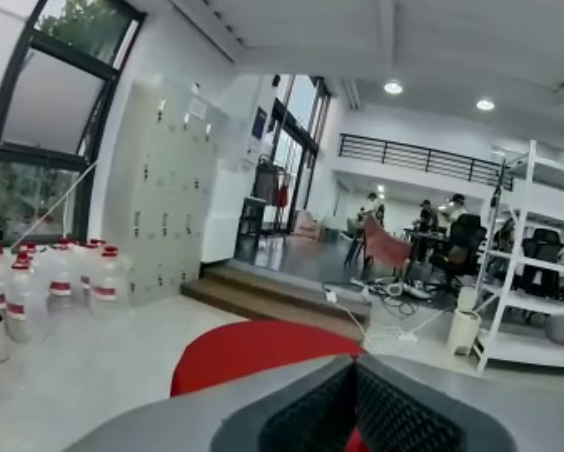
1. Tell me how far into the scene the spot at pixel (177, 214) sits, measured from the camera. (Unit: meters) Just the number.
2.29
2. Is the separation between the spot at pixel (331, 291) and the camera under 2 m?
no
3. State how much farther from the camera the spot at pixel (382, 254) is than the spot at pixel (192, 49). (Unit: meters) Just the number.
0.61
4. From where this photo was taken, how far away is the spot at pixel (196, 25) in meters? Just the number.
2.32
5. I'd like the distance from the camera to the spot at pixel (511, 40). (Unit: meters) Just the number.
1.30
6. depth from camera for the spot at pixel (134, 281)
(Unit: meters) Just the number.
1.95
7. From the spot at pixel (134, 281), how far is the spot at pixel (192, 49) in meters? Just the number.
2.33
